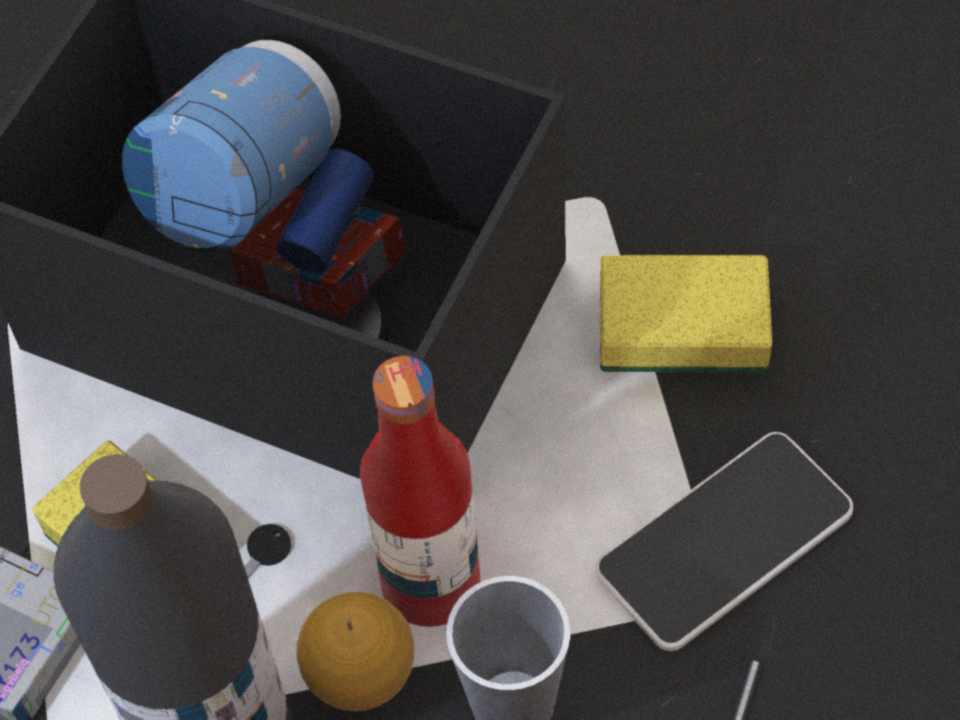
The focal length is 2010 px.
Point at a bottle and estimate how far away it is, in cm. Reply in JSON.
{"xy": [418, 498], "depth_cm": 106.2}
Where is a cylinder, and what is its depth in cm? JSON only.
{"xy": [325, 211], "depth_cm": 121.4}
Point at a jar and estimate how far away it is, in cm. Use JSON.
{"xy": [231, 145], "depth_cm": 113.8}
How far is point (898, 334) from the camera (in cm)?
128.3
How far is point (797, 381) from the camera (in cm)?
126.7
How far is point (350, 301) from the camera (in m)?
1.24
